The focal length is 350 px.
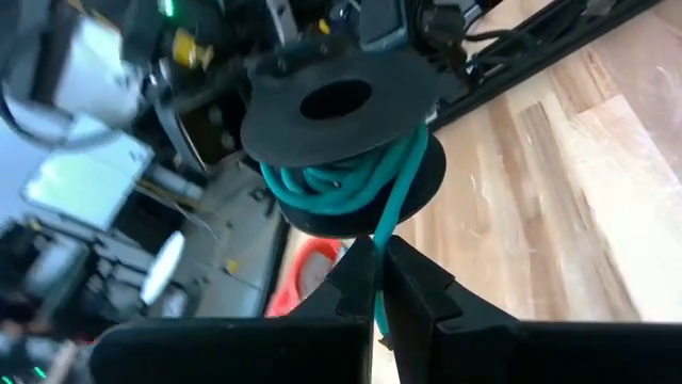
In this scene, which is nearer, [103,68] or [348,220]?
[348,220]

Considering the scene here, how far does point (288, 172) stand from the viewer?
0.378 ft

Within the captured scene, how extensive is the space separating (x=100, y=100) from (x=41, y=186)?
1.058 meters

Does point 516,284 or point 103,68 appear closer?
point 516,284

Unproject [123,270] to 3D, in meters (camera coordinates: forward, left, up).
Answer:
(3.384, 2.187, -0.738)

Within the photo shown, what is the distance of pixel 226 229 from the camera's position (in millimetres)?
3605

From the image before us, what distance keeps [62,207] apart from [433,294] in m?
4.374

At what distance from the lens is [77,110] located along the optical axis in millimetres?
3676

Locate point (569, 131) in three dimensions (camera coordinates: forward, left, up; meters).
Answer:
(0.307, -0.202, 0.057)

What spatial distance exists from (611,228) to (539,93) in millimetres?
170

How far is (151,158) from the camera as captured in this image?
13.297 feet

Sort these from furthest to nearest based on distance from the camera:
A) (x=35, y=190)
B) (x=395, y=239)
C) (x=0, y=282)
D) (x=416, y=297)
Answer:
1. (x=35, y=190)
2. (x=0, y=282)
3. (x=395, y=239)
4. (x=416, y=297)

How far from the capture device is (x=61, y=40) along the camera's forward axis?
335.9cm

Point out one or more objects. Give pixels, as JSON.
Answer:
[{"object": "black spool", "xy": [339, 128]}]

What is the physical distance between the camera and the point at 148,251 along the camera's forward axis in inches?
154.07

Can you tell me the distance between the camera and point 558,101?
33.2 centimetres

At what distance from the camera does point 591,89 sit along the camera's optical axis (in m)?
0.311

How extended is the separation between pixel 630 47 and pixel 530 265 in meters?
0.218
